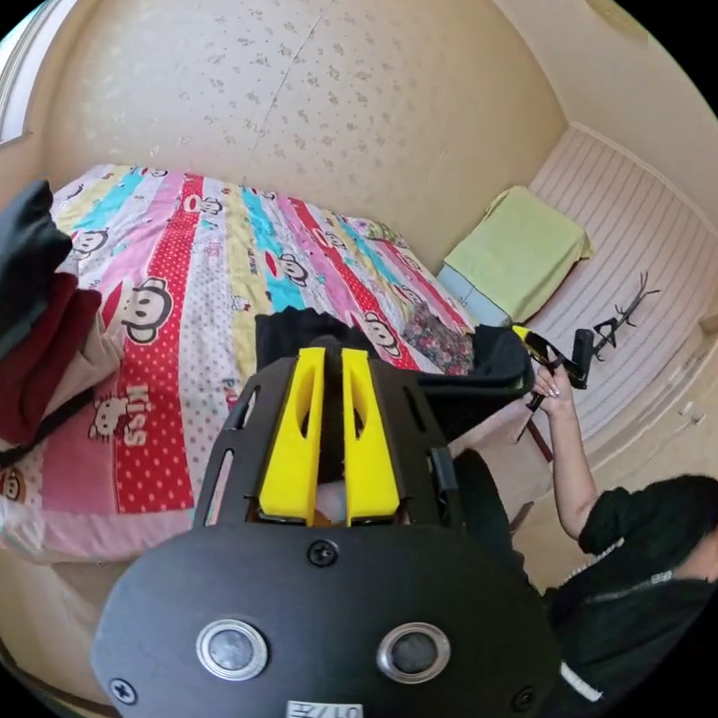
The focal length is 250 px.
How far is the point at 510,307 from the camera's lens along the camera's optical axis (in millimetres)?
2014

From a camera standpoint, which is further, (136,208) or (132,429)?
(136,208)

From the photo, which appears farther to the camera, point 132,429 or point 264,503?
point 132,429

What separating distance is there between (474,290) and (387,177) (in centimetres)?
127.5

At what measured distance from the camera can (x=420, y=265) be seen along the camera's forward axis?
1655mm

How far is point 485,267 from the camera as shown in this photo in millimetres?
2131

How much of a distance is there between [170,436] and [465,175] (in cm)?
245.9

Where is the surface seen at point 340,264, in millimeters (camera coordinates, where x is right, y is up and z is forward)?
(-72, 391, 1016)

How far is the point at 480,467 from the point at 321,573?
0.729 m

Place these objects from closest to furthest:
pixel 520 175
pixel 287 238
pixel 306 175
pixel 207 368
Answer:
pixel 207 368
pixel 287 238
pixel 306 175
pixel 520 175

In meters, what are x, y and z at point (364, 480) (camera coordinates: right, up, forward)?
(0.002, -0.035, 0.070)

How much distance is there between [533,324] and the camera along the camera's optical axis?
7.181ft

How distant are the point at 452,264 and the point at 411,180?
38.18 inches

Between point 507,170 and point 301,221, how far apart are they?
81.21 inches

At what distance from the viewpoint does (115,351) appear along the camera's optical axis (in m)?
0.283

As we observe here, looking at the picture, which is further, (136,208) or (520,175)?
(520,175)

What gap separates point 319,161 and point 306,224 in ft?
1.683

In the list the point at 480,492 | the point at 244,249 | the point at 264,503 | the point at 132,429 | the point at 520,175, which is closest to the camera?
the point at 264,503

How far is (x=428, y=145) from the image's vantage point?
55.51 inches

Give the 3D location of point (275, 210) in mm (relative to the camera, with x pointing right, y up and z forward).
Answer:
(-419, 774, 1146)

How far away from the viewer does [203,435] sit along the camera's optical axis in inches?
12.52

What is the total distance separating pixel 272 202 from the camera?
3.896ft

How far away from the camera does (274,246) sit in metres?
0.854
